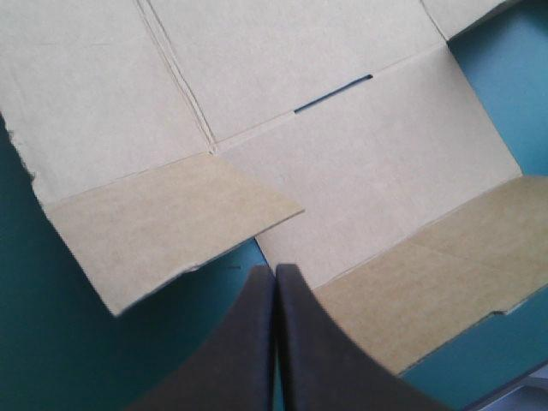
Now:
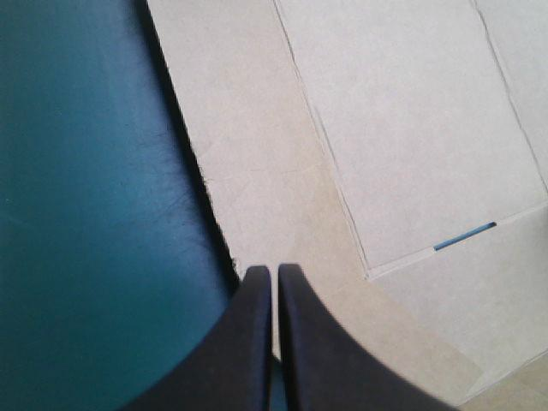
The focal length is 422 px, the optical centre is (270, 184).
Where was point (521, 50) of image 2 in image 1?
out of view
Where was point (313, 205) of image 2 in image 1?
[143, 84]
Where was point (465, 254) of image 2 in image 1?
[335, 114]
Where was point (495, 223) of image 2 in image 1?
[371, 76]
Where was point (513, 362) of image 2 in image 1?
[409, 226]
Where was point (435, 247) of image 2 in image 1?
[295, 110]
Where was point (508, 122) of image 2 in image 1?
out of view
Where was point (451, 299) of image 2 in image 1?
[321, 164]
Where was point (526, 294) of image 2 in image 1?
[420, 149]
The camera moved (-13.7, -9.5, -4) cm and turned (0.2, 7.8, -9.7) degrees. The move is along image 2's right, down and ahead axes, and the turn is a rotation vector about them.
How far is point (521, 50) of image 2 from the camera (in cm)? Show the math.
Match in image 1: out of view, so can't triangulate
Depth ≈ 37.7 cm
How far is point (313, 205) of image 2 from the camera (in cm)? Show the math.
Match in image 1: (143, 84)
Lens distortion: small
With the camera's turn undone = (143, 84) rotated by (-0.2, -7.8, 9.7) degrees = (98, 55)
Parallax in x = 98 - 313 = -215 px
Pixels from centre = 98 - 270 = -172 px
Depth = (focal length × move right - pixels from centre × move ahead) / parallax = (422 × (-13.7) - (-172) × (-4)) / (-215) = (-5781.4 - 688) / (-215) = -6469.4 / (-215) = 30.1 cm
